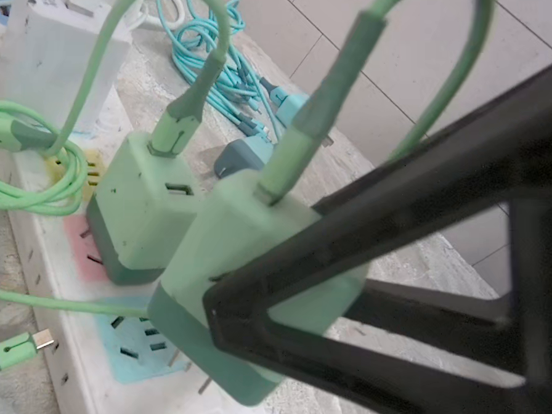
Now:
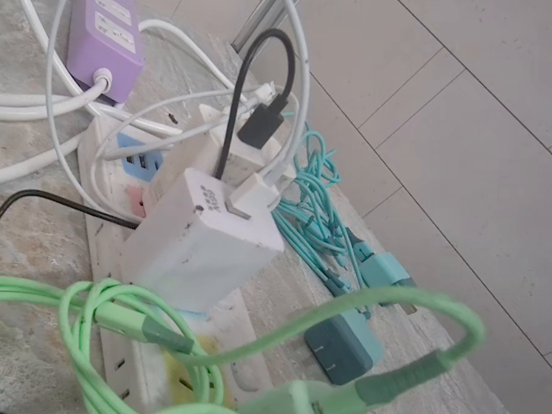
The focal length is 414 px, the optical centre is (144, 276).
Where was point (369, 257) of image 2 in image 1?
[285, 99]
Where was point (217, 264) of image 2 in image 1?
[72, 66]
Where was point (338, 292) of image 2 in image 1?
[252, 133]
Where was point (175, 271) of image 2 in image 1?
[35, 79]
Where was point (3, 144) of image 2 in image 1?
out of view
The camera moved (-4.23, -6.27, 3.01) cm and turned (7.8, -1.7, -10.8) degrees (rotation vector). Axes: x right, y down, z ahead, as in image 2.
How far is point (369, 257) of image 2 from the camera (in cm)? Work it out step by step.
Match in image 1: (285, 99)
Lens distortion: small, but non-square pixels can throw off triangulation
Depth ~ 41.5 cm
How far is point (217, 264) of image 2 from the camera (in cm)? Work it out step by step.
Match in image 1: (72, 66)
Lens distortion: small, but non-square pixels can throw off triangulation
Depth ~ 16.9 cm
